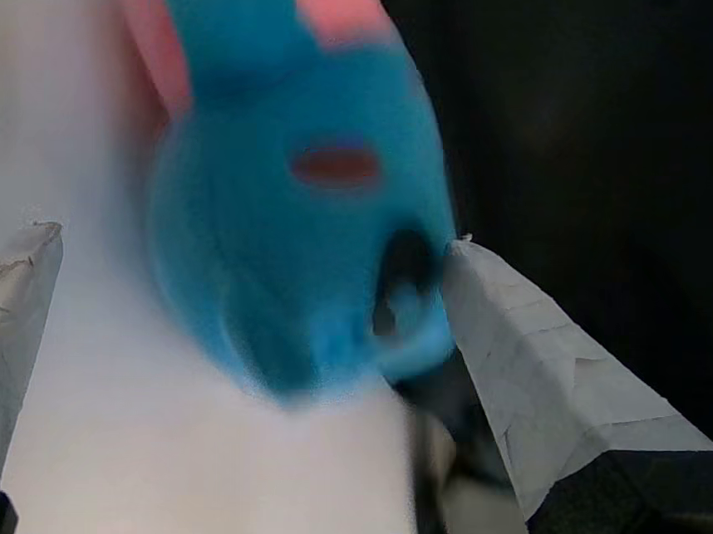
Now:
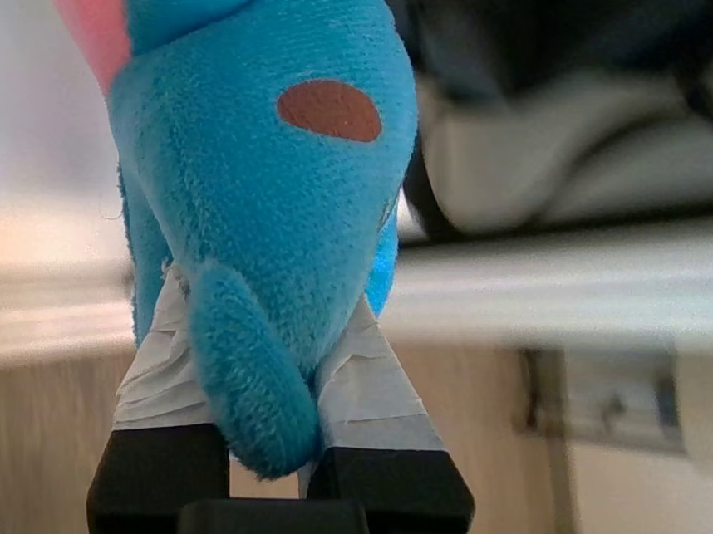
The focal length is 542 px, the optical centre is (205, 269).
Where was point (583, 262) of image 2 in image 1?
out of view
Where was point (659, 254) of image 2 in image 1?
out of view
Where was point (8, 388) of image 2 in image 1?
out of view
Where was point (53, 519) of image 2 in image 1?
out of view
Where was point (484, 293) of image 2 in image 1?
out of view
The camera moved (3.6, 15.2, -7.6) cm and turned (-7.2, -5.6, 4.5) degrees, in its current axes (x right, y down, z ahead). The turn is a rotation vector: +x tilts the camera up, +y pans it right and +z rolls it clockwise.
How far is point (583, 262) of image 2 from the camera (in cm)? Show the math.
Same point in image 1: out of view, so can't triangulate
Estimated depth ≈ 34.8 cm
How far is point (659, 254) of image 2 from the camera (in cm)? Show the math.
Same point in image 1: out of view, so can't triangulate
Estimated depth ≈ 32.0 cm
